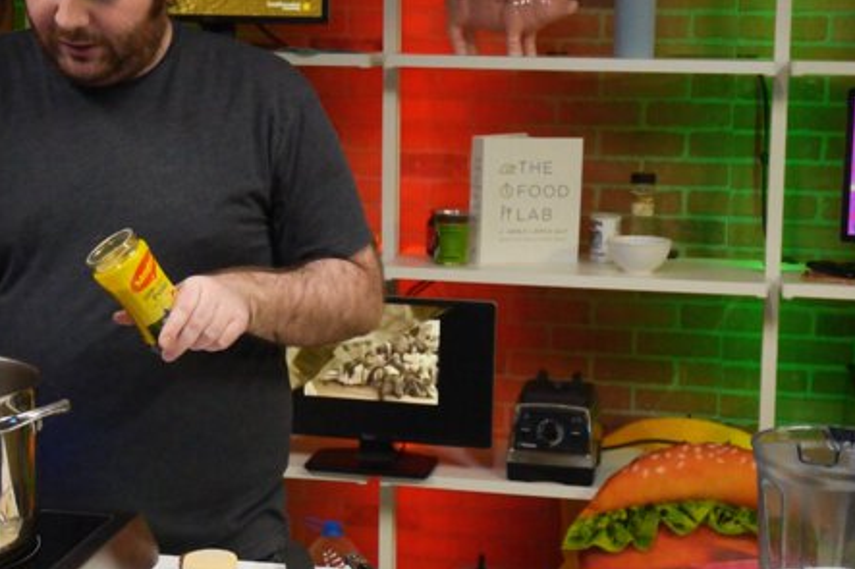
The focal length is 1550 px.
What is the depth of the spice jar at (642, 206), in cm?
359.8
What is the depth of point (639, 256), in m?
3.42
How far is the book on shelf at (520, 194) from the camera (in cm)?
346.9
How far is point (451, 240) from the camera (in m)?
3.48
